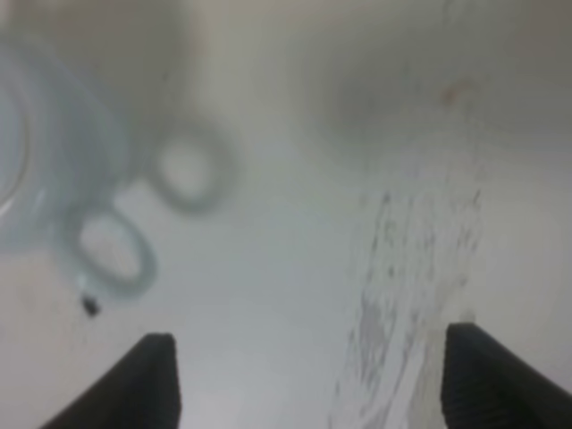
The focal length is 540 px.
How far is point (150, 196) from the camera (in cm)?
22.3
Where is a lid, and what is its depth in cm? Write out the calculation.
Location: (16, 122)
Endpoints: (13, 88), (13, 193)
Size in pixels = 193 - 88 = 105 px
Real size ~ 4.3 cm
Distance from the camera = focal length * real size / size in pixels = 540 * 4.3 / 105 = 22.1 cm
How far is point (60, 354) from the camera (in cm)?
23.1
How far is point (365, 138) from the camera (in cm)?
21.2
